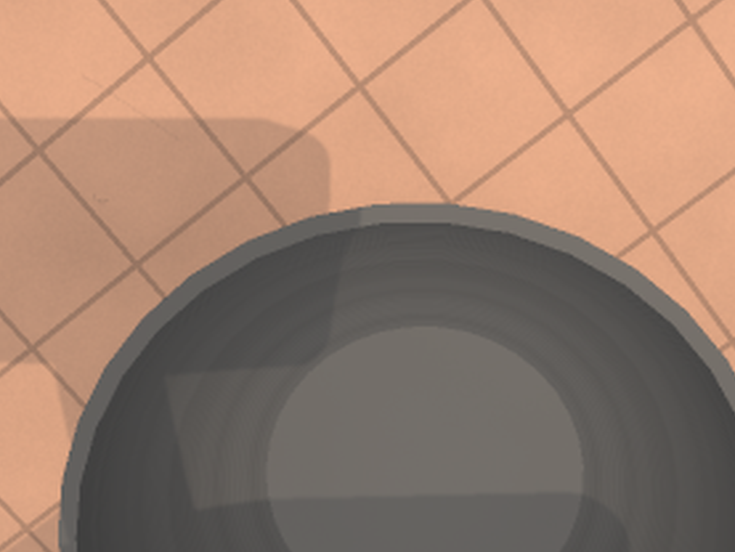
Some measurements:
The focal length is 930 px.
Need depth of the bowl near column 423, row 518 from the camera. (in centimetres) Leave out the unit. 18.8
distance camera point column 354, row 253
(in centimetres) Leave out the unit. 16.0
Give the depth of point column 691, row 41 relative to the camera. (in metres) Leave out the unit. 0.168
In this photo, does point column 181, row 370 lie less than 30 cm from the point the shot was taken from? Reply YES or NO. YES.
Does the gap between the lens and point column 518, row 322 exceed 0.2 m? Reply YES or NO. NO.
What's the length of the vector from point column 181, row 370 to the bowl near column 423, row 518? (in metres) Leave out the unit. 0.059
